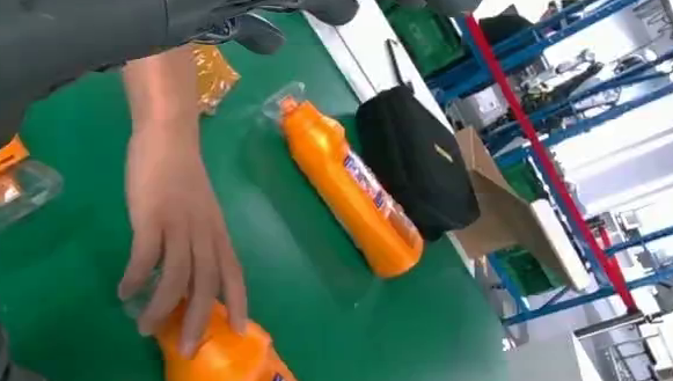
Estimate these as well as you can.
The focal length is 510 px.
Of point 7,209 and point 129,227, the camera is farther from point 129,227.
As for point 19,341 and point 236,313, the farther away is point 236,313.
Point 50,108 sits 378 mm from the camera.
